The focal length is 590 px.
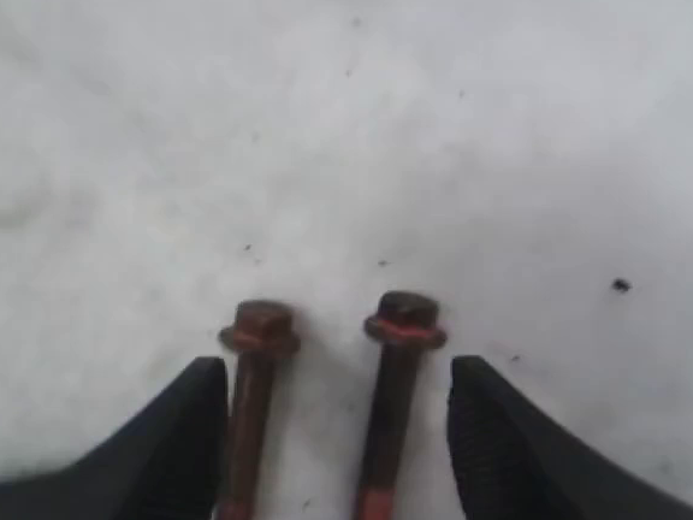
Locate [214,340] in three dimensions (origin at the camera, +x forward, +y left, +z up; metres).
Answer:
(0.157, 0.035, -0.021)

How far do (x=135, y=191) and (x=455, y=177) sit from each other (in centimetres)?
8.3

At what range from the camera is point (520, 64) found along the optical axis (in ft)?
0.487

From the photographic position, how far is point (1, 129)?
0.152 meters

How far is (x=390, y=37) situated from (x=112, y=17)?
0.231 ft

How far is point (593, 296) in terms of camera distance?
15.5cm

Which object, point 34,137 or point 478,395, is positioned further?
point 34,137

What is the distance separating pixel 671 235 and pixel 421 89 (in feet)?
0.242

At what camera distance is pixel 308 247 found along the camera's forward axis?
154mm

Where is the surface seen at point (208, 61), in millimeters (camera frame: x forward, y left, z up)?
(149, 35, 50)

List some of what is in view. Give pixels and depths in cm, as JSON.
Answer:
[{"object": "bench", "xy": [317, 117], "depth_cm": 15.1}]

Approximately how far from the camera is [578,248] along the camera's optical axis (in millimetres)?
154

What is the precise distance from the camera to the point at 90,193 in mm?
153

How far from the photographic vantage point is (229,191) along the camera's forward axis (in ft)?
0.502

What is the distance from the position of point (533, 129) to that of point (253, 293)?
0.084 m

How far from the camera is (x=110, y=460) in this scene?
81 mm

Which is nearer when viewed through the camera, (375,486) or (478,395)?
(478,395)
